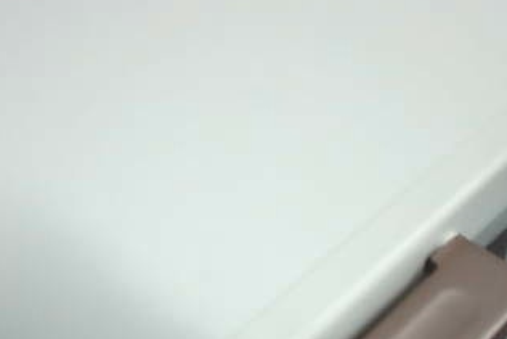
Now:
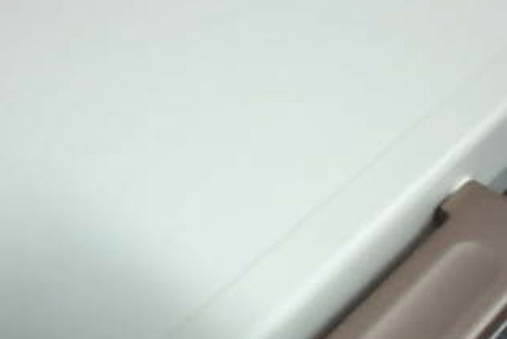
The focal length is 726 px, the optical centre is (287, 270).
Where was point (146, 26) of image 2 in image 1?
[178, 96]
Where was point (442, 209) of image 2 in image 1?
[431, 260]
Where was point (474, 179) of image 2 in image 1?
[460, 233]
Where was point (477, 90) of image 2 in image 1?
[463, 158]
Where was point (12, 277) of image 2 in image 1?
[63, 313]
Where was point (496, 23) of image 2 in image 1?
[482, 98]
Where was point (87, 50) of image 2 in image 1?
[126, 116]
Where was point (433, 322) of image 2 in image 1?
out of view
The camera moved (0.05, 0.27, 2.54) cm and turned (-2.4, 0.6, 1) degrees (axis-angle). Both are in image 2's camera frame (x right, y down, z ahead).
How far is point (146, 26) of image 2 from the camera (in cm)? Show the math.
Match in image 1: (178, 96)
Lens distortion: small
With the camera's turn undone = (178, 96) rotated by (2.4, -0.6, -1) degrees = (166, 65)
Parallax in y = 65 - 26 = 39 px
Pixels from centre = 65 - 270 = -205 px
Depth = (focal length × move down - pixels from centre × move ahead) / parallax = (726 × 0.27 - (-205) × 2.54) / 39 = (196.02 - (-520.7)) / 39 = 716.72 / 39 = 18.4 cm
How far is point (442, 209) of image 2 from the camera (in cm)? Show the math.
Match in image 1: (431, 260)
Lens distortion: small
With the camera's turn undone = (431, 260) rotated by (2.4, -0.6, -1) degrees = (423, 227)
Parallax in x = 423 - 442 = -19 px
Pixels from centre = 423 - 287 = 136 px
Depth = (focal length × move right - pixels from centre × move ahead) / parallax = (726 × 0.05 - 136 × 2.54) / (-19) = (36.3 - 345.44) / (-19) = -309.14 / (-19) = 16.3 cm
